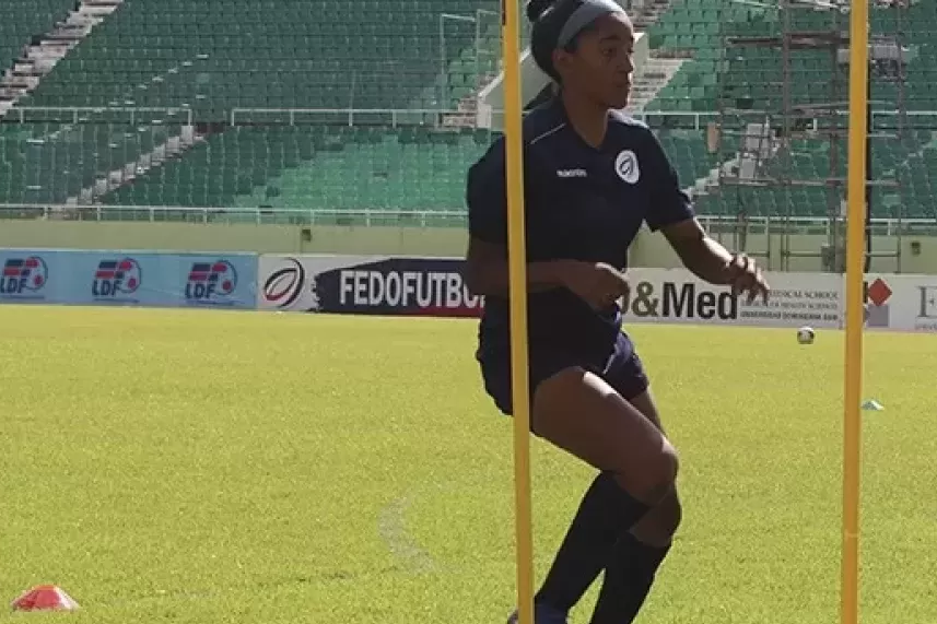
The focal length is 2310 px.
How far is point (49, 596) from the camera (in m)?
8.555
